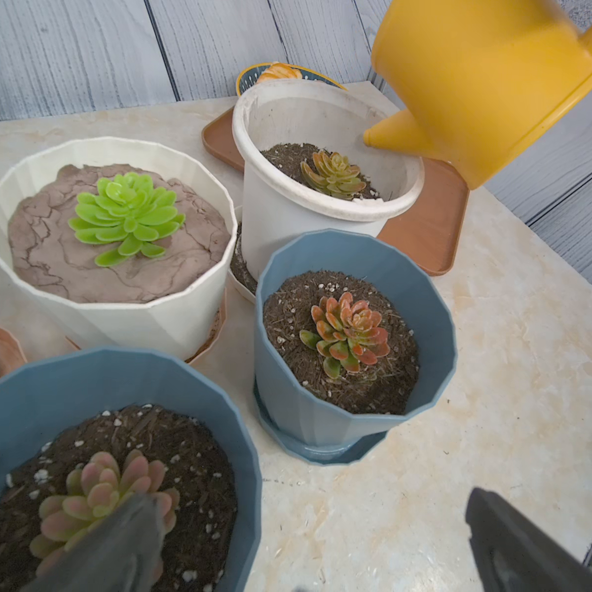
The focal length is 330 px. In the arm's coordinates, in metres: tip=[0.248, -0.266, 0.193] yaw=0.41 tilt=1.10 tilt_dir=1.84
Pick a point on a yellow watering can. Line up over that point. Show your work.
Yellow watering can: pixel (488, 66)
Going straight down, the gripper lands at: (264, 523)
Error right in the picture ≈ 0.093 m
Error up in the picture ≈ 0.203 m
Picture right, in the arm's axes = (cos(yaw), sin(yaw)) = (cos(0.41), sin(0.41)) = (0.917, 0.399)
Picture up, in the arm's axes = (-sin(yaw), cos(yaw)) = (-0.399, 0.917)
Move = error right * picture right + error up * picture up = 0.093 * (0.917, 0.399) + 0.203 * (-0.399, 0.917) = (0.004, 0.223) m
Goal = tip + move = (0.248, -0.266) + (0.004, 0.223) = (0.252, -0.043) m
Length of the move = sqrt(0.004^2 + 0.223^2) = 0.223 m
Already lined up (within 0.02 m)? 0.223 >= 0.02, so no
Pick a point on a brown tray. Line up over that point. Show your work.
Brown tray: pixel (423, 233)
Going straight down, the gripper lands at: (264, 523)
Error right in the picture ≈ 0.224 m
Error up in the picture ≈ 0.348 m
Picture right, in the arm's axes = (cos(yaw), sin(yaw)) = (cos(0.41), sin(0.41)) = (0.917, 0.399)
Picture up, in the arm's axes = (-sin(yaw), cos(yaw)) = (-0.399, 0.917)
Move = error right * picture right + error up * picture up = 0.224 * (0.917, 0.399) + 0.348 * (-0.399, 0.917) = (0.067, 0.408) m
Goal = tip + move = (0.248, -0.266) + (0.067, 0.408) = (0.315, 0.142) m
Length of the move = sqrt(0.067^2 + 0.408^2) = 0.413 m
Already lined up (within 0.02 m)? 0.413 >= 0.02, so no
